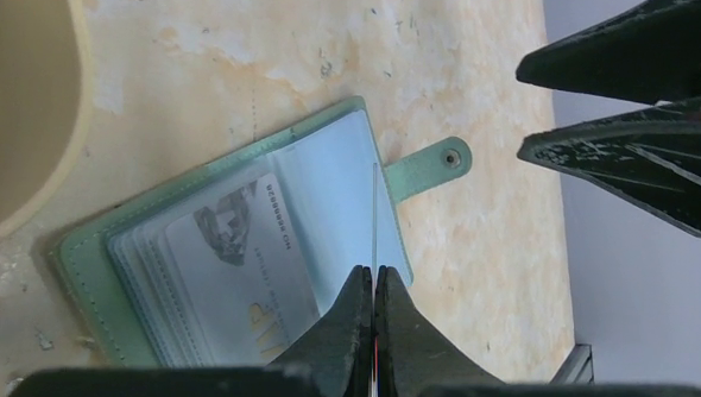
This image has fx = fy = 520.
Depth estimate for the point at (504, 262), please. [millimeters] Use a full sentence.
The point at (504, 262) lies at roughly 420 mm from the camera.
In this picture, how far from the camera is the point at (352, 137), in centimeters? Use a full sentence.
The point at (352, 137) has a depth from the camera of 23.6 cm.
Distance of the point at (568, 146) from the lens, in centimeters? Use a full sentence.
The point at (568, 146) has a depth from the camera of 17.7 cm.
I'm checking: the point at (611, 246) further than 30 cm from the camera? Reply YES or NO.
YES
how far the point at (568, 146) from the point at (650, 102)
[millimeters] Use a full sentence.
A straight line from the point at (568, 146) to the point at (650, 102) would be 66 mm long.
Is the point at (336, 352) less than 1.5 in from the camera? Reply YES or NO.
NO
